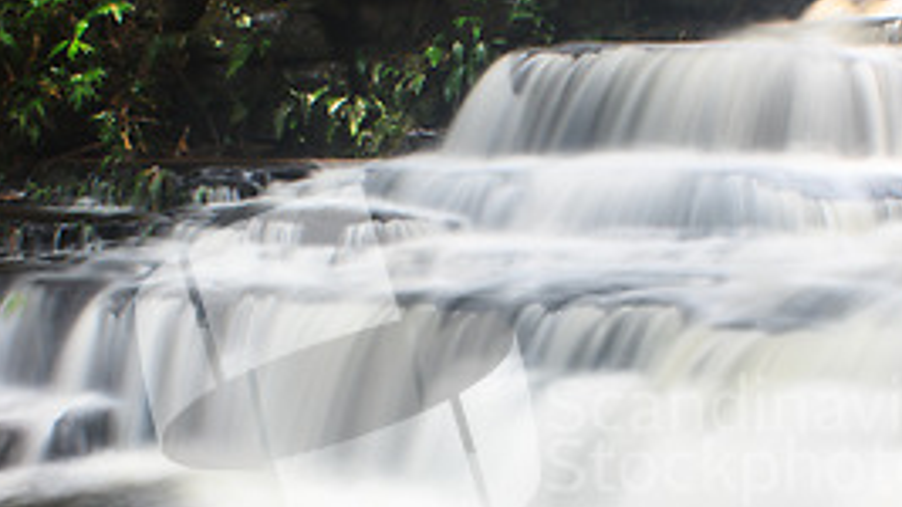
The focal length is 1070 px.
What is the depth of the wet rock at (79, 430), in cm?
503.1
